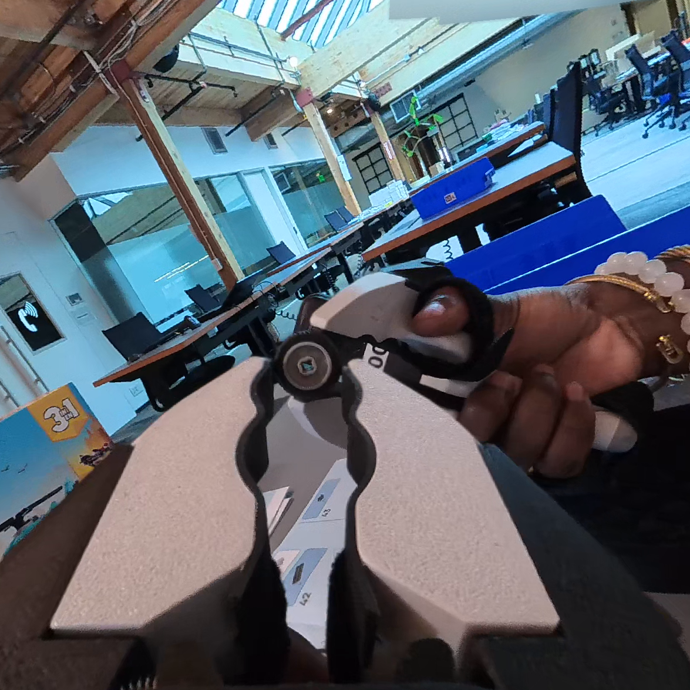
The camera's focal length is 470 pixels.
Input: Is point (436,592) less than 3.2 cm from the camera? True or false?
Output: false
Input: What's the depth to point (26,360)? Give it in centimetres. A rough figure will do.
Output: Looks like 458 cm.
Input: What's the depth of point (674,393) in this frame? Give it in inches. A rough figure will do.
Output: It's roughly 13 in from the lens.
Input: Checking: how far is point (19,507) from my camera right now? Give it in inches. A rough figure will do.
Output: About 13 in.
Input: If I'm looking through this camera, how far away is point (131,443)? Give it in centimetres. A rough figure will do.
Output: The depth is 9 cm.
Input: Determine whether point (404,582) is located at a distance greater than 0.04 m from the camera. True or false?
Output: true
